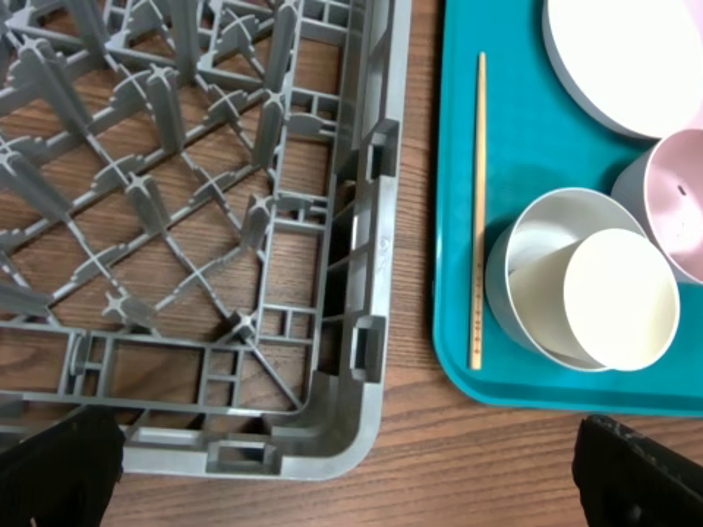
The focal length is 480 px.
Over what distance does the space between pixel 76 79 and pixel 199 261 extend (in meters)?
0.134

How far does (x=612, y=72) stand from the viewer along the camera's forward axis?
0.396 meters

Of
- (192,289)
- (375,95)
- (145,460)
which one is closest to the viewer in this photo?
(145,460)

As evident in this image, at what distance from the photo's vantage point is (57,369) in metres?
0.257

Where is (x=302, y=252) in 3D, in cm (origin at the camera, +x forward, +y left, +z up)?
(30.4, 3.1, 0.7)

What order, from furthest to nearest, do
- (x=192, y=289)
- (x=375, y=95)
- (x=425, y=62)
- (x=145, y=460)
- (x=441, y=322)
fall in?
1. (x=425, y=62)
2. (x=441, y=322)
3. (x=192, y=289)
4. (x=375, y=95)
5. (x=145, y=460)

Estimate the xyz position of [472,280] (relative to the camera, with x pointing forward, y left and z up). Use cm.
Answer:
(33.4, -8.5, -1.2)

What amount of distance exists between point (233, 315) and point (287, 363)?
0.147 ft

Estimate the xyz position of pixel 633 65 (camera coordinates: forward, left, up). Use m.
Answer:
(0.404, -0.241, 0.170)

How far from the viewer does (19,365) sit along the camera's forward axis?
0.253 metres

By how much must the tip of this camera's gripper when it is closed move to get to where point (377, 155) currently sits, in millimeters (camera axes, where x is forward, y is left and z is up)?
(151, -14, 90)

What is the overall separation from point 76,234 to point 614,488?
0.279m

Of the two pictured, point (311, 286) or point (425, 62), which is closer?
point (311, 286)

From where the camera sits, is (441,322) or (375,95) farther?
(441,322)

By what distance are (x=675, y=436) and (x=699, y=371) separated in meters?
0.057

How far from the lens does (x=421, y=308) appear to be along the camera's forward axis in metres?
0.323

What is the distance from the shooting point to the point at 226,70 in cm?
29.7

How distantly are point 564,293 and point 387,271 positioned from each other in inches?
3.90

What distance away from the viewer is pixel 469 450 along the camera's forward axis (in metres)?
0.316

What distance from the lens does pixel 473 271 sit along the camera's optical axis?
1.098 feet

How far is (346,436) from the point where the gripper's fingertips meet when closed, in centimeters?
12.3

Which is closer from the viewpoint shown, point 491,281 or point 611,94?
point 491,281

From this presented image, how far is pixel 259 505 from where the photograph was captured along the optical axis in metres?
0.275

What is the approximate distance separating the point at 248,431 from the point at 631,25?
0.452 metres

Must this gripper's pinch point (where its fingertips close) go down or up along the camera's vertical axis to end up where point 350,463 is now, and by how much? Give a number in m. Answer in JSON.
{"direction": "down", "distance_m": 0.050}

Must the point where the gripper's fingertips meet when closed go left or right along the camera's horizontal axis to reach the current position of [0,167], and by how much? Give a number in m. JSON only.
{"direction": "left", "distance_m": 0.139}

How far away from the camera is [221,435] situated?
218mm
